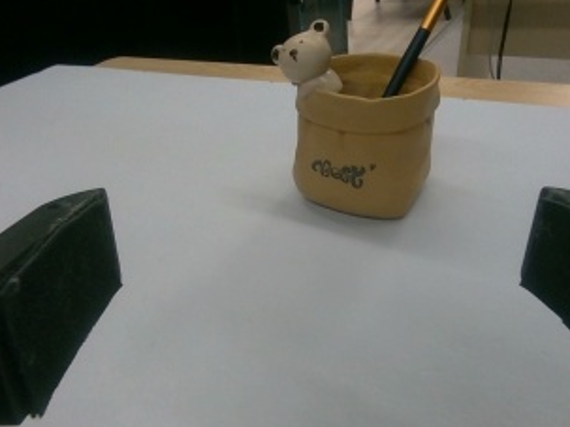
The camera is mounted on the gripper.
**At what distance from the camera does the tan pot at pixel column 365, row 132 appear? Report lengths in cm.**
approx. 20.8 cm

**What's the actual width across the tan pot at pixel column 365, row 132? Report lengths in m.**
approx. 0.072 m

